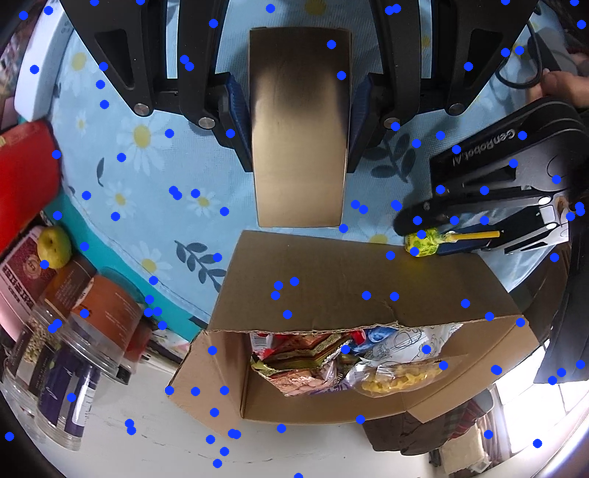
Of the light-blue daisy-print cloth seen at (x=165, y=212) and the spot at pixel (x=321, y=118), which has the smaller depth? The spot at pixel (x=321, y=118).
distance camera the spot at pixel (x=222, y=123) Approximately 0.074 metres.
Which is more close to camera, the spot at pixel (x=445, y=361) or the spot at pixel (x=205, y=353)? The spot at pixel (x=205, y=353).
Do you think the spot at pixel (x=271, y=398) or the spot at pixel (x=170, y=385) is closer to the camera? The spot at pixel (x=170, y=385).
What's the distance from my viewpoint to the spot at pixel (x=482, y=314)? Approximately 0.099 metres.
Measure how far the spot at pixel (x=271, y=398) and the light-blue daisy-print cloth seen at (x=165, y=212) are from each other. Approximately 0.264 metres.
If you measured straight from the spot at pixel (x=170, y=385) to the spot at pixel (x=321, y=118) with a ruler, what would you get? Approximately 0.132 metres.
